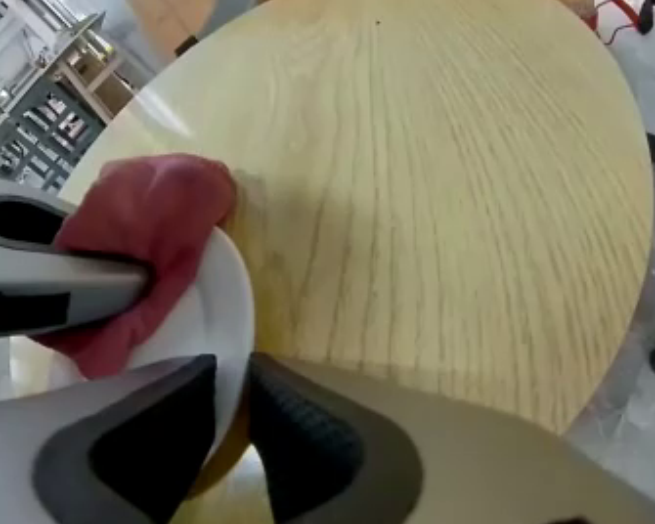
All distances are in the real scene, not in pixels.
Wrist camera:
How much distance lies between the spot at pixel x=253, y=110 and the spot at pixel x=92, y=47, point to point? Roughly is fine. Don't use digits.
Two hundred forty-one centimetres
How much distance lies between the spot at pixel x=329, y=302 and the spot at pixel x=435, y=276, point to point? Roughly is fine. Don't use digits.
Four centimetres
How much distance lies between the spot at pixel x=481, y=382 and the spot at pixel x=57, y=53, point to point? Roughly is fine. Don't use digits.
Two hundred twenty-seven centimetres
